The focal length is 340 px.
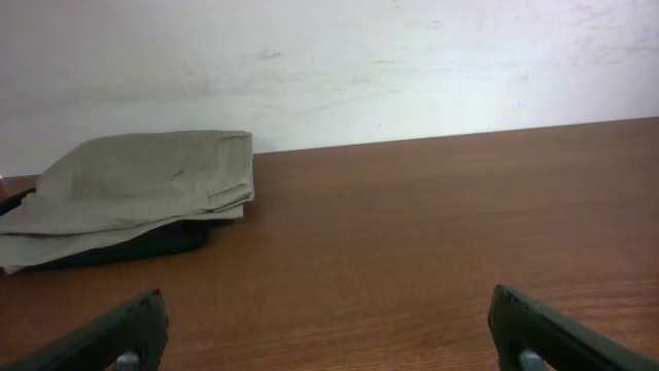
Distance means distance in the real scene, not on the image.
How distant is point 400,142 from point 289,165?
8.33 inches

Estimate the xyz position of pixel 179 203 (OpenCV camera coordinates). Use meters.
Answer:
(-0.177, 0.020, 0.388)

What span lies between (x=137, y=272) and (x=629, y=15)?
83.7 centimetres

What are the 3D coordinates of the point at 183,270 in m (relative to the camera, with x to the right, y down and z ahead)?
(-0.160, 0.091, 0.361)

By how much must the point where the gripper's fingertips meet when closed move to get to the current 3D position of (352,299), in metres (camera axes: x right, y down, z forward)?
(0.021, 0.073, 0.220)

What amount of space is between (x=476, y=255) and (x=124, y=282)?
0.374 metres

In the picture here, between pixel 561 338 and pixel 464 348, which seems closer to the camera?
pixel 561 338

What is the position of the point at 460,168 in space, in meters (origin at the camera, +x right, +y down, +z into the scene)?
(0.204, -0.028, 0.526)

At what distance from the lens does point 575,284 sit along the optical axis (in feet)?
1.025

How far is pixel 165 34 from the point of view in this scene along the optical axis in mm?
516

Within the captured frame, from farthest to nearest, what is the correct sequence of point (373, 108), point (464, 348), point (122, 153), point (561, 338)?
point (373, 108) > point (122, 153) > point (464, 348) > point (561, 338)

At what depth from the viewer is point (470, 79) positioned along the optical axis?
593mm

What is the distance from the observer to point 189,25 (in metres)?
0.513

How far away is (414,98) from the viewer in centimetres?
60.1

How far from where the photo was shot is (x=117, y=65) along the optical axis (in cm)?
53.2

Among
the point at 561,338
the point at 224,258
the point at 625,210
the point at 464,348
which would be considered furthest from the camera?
the point at 625,210

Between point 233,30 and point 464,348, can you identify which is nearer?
point 464,348

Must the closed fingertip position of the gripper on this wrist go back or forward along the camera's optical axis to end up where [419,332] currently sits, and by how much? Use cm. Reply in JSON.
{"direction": "forward", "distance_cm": 18.5}

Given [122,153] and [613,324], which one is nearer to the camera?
[613,324]

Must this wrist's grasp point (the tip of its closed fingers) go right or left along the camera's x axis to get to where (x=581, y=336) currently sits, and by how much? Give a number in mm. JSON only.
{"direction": "right", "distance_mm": 50}

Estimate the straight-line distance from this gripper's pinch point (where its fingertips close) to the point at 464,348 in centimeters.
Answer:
22.2

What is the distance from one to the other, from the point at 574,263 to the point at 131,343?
393 mm

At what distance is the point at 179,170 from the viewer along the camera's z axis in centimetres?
46.9

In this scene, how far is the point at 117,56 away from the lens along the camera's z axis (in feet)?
1.723

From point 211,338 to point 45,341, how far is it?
0.487 feet

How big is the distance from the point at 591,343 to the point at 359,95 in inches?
22.06

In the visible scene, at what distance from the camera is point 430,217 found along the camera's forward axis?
0.418m
